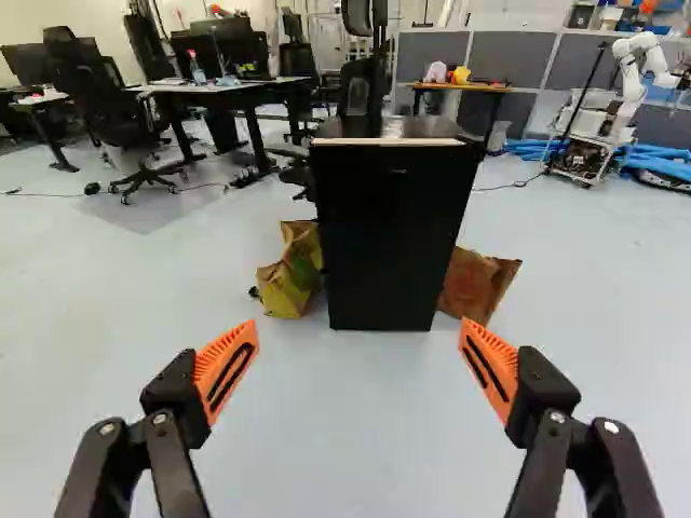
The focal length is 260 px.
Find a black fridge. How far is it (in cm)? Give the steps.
Location: (389, 239)
Opposite edges: (321, 233), (457, 237)
Apparent span = √((457 - 321)² + (237 - 233)²) = 136 px
True span ≈ 44.2 cm
Distance from the camera = focal length · true span / apparent span = 260 · 44.2 / 136 = 84.5 cm
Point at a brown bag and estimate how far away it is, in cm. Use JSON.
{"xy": [471, 283], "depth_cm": 114.6}
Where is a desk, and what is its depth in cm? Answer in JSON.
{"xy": [484, 87], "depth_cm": 251.0}
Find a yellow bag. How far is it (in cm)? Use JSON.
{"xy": [289, 278], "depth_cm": 117.1}
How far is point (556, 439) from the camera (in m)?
0.095
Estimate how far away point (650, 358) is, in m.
1.063
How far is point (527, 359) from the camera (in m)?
0.126
